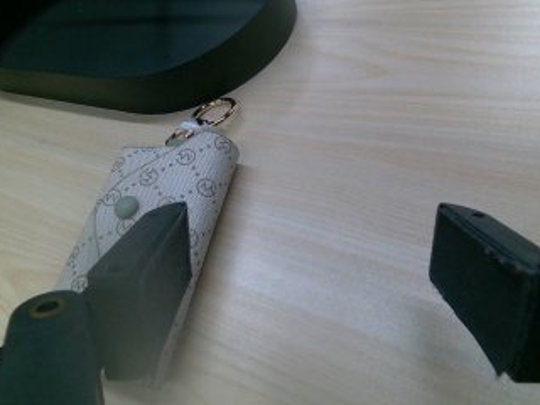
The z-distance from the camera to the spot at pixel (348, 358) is 12.9 cm.
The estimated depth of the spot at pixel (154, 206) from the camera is 15.6 cm.
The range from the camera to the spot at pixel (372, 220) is 15.3 cm.
